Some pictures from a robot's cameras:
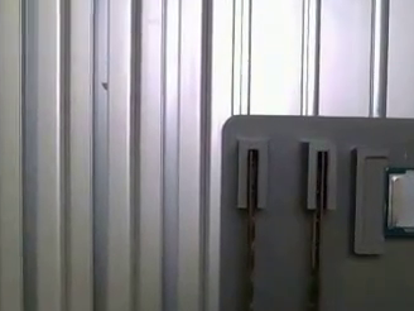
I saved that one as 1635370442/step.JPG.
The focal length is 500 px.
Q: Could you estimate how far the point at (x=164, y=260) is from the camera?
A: 11 in
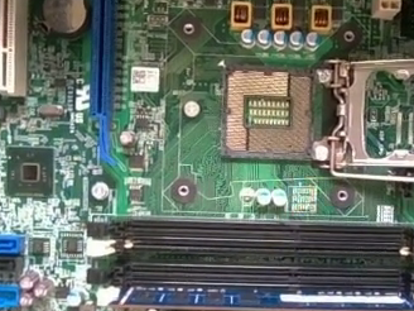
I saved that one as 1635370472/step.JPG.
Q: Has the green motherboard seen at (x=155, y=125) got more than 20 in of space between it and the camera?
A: no
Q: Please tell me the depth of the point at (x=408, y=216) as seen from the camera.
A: 9 in
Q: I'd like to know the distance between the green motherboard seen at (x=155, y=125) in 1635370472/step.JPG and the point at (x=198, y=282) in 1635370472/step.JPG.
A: 3 in
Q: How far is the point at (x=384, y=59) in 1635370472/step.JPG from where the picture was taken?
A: 9 in
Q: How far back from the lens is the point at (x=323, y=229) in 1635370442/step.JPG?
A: 11 in
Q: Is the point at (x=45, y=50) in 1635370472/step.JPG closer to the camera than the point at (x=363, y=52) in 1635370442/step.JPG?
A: yes
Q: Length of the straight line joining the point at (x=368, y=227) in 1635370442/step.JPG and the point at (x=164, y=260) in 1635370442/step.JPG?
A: 5 in
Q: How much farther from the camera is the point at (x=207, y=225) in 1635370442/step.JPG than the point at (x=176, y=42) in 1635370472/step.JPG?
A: 2 in
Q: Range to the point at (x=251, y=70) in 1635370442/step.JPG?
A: 11 in
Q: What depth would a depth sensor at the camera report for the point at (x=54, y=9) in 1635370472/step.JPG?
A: 9 in
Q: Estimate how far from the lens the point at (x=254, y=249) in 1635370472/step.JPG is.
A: 9 in
